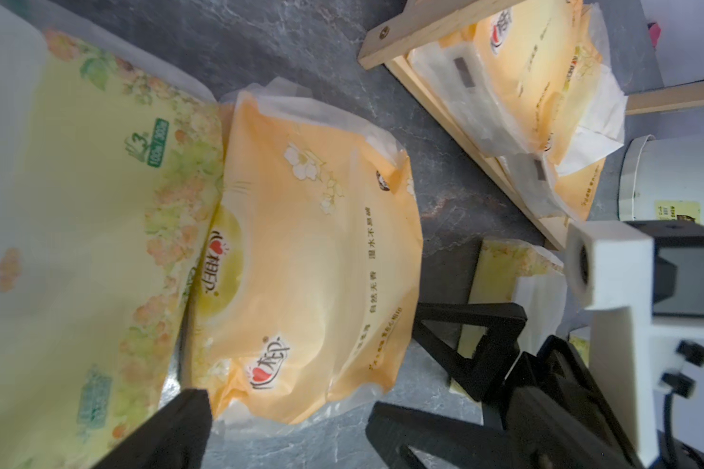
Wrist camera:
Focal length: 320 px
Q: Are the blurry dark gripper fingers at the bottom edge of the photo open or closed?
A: They are open, with a wide gap between them.
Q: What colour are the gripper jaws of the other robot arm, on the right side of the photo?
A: The jaws are black.
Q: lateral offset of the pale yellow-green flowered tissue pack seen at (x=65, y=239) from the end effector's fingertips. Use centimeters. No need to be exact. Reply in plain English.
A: 8 centimeters to the left to line up with the pale yellow-green flowered tissue pack seen at (x=65, y=239).
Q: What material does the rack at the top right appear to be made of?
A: Light wood
